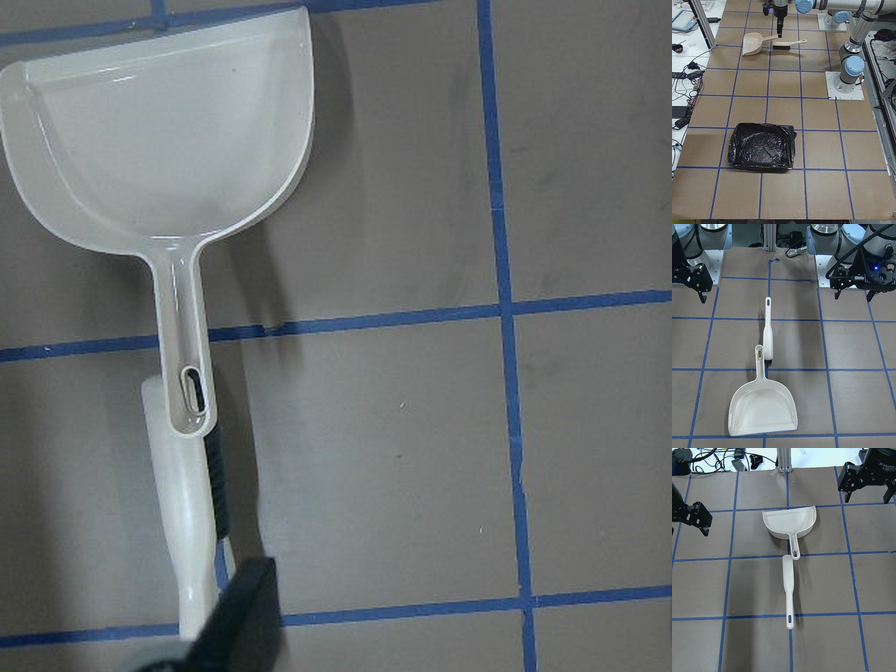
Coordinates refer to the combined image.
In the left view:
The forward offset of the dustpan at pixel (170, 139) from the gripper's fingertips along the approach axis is 35 centimetres.
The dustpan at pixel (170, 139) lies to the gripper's left.
